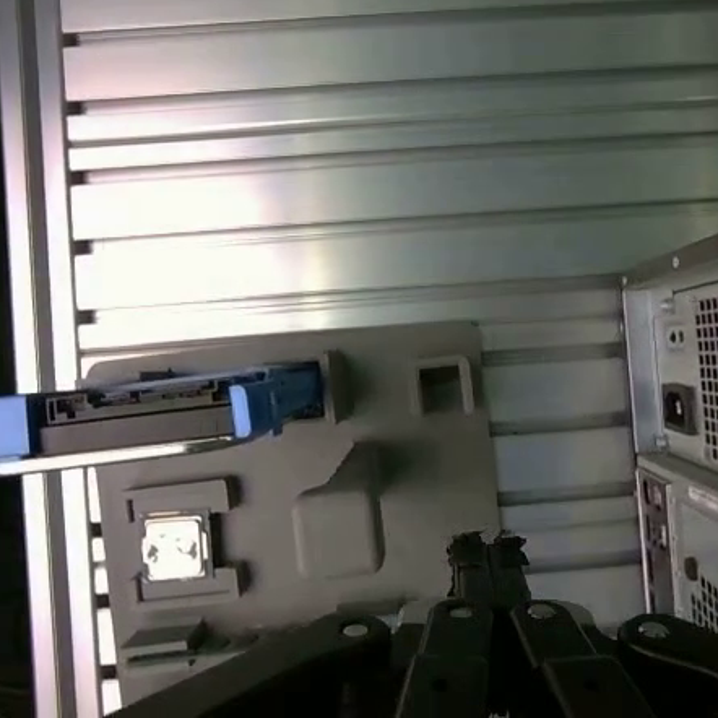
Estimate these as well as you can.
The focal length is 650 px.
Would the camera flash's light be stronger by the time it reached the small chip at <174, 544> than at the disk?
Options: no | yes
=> no
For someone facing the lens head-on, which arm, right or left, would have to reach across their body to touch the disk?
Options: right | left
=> left
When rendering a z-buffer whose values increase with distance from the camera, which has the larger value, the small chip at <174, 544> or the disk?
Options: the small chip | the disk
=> the small chip
